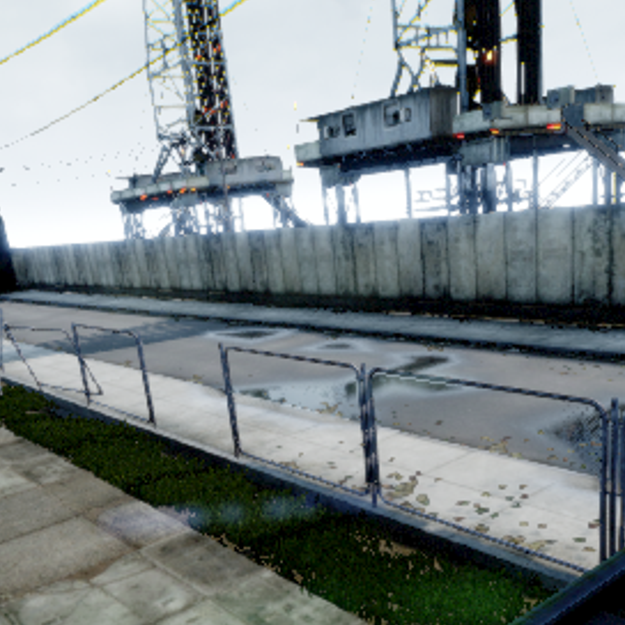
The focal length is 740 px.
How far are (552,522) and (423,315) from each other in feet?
59.3

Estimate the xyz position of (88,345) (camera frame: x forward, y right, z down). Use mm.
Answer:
(30504, -9284, 1526)

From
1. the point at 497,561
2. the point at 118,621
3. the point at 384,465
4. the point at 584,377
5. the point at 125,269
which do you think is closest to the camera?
the point at 118,621

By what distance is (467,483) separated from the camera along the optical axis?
11.2 m

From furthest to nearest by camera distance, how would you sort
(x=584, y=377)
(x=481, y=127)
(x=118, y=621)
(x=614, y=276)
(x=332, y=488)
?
(x=481, y=127), (x=614, y=276), (x=584, y=377), (x=332, y=488), (x=118, y=621)

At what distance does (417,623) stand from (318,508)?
10.9 ft

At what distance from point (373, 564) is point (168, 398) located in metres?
10.9

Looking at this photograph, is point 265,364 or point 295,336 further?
point 295,336

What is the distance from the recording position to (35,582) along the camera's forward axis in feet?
30.7

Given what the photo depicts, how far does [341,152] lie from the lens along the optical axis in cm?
3523

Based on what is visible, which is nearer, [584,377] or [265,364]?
[584,377]

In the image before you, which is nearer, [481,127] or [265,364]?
[265,364]

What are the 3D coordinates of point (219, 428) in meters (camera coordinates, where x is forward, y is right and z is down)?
(15.71, -2.03, 2.57)

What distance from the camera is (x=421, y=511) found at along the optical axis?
10190mm

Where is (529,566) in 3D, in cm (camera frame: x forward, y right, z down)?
(847, 261, 306)

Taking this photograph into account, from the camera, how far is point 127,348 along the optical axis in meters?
28.8

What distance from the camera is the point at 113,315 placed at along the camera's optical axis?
39.7 m

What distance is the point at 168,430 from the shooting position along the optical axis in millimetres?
15945

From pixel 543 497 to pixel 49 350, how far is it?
916 inches

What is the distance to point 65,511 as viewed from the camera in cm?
1182

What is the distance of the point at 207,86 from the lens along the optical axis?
217ft

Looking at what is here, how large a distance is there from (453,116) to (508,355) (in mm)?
14177

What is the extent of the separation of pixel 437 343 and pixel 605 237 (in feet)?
18.3
